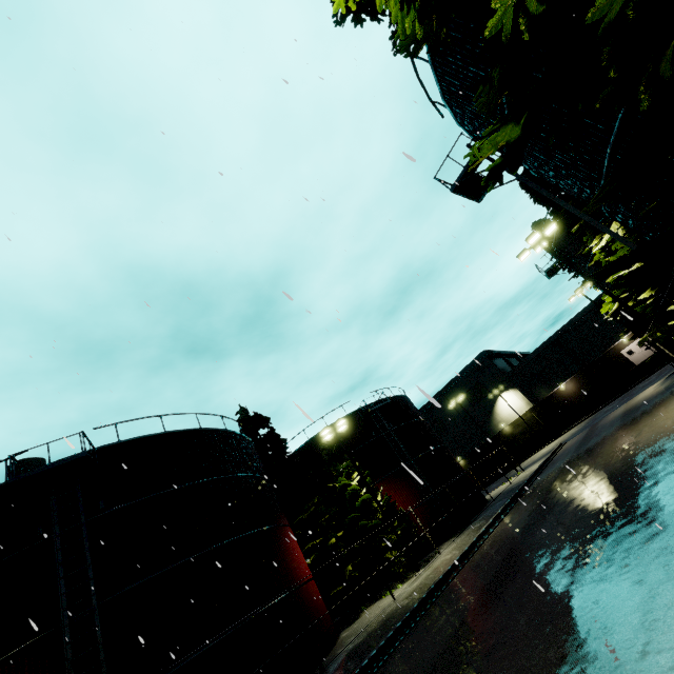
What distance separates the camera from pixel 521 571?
9.43m

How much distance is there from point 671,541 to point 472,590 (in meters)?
6.80

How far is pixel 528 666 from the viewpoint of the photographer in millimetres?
5375

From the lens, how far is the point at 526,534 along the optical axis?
12.7 m

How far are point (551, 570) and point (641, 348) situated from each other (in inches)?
2055

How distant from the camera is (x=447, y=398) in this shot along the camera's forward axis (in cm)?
5906

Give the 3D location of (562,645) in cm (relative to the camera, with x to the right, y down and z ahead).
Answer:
(354, 483, 529)

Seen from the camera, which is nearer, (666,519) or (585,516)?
(666,519)

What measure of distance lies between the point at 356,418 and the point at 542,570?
2261 centimetres

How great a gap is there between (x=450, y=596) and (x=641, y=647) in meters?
9.13

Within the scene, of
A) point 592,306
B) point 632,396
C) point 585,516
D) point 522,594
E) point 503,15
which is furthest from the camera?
point 592,306

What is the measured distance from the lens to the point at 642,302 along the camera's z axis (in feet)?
75.2

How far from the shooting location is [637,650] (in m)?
4.22

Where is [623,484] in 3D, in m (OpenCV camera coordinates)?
(8.91, 4.60, 10.47)

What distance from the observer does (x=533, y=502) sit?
17.4 meters

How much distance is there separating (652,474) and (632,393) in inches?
1556

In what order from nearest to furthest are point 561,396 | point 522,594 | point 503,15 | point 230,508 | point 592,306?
point 503,15
point 522,594
point 230,508
point 592,306
point 561,396

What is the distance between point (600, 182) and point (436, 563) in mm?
19560

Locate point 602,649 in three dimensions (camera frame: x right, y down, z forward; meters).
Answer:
(3.66, 4.29, 4.63)

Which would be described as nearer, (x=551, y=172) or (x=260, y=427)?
(x=551, y=172)

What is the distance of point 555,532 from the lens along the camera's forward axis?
34.8ft

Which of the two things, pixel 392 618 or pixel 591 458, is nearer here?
pixel 392 618

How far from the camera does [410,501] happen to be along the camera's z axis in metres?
26.9
